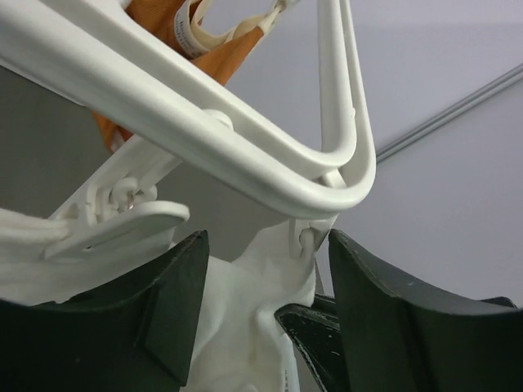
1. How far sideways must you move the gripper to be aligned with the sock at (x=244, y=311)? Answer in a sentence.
The sideways correction needed to align the end effector with the sock at (x=244, y=311) is 0.012 m left.
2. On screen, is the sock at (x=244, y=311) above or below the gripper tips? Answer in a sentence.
In the shot, the sock at (x=244, y=311) is below the gripper tips.
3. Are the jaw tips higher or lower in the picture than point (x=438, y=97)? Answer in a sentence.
The jaw tips are lower in the picture.
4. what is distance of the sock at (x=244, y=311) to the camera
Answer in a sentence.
From the lens, the sock at (x=244, y=311) is about 0.171 m away.
